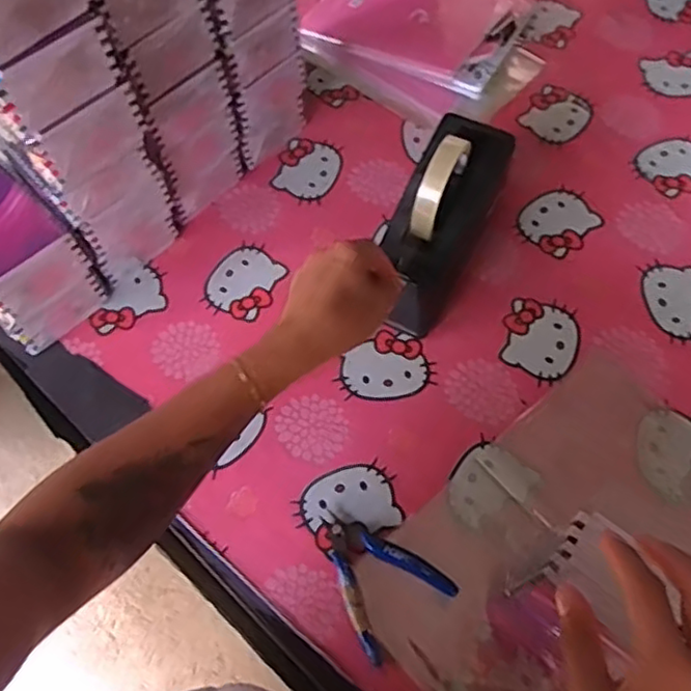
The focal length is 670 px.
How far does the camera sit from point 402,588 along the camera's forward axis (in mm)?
574

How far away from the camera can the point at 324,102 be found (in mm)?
821

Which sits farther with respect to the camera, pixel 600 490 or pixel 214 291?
pixel 214 291

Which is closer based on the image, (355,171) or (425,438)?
(425,438)

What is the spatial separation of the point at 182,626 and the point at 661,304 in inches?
46.78

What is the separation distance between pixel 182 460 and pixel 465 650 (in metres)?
0.283

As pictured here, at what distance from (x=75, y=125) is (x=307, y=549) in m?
0.393

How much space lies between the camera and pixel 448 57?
835 mm

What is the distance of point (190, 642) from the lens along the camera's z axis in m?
1.410

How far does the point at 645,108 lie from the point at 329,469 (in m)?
0.571

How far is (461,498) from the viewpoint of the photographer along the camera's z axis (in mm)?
595

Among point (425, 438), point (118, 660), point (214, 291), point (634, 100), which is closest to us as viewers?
point (425, 438)

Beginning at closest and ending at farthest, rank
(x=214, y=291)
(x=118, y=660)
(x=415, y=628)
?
(x=415, y=628)
(x=214, y=291)
(x=118, y=660)

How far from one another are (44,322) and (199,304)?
5.90 inches

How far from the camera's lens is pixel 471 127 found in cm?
66.9

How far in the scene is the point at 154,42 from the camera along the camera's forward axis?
1.818 feet

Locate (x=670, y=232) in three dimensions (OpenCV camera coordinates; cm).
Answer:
(34.5, -11.9, 71.3)

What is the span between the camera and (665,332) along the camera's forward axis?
0.662 metres

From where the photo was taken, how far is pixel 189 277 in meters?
0.711

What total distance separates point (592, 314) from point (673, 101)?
322 mm

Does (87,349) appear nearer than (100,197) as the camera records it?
No

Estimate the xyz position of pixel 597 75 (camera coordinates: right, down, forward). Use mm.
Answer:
(308, -331, 823)

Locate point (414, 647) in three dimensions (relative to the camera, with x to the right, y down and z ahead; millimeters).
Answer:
(56, 246, 548)
